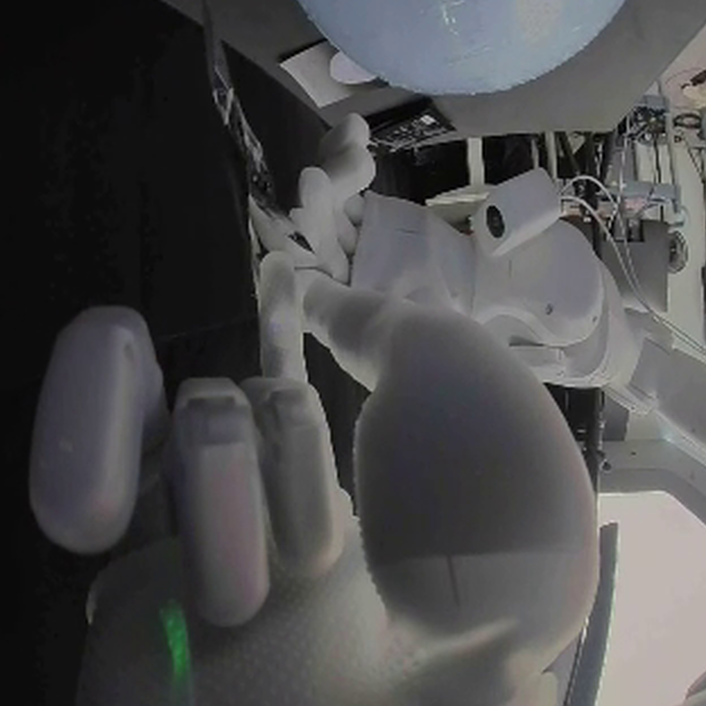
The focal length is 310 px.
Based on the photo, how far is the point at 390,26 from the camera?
0.311 ft

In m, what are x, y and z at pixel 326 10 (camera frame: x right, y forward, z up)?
(-0.010, 0.100, 0.120)

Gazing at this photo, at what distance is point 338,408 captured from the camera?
1269 millimetres

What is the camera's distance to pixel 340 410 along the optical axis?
1296mm

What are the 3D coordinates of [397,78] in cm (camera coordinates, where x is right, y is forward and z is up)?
(2.3, 12.5, 10.7)

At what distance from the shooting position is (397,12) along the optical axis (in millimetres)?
88

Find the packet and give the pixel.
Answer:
[220, 89]

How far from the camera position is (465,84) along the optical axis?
0.118 m

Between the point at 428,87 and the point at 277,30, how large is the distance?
262 mm

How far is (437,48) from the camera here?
9.9cm

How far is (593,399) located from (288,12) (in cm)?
80.0

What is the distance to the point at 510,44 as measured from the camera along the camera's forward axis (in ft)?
0.291

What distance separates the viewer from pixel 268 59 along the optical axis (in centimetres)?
30.7
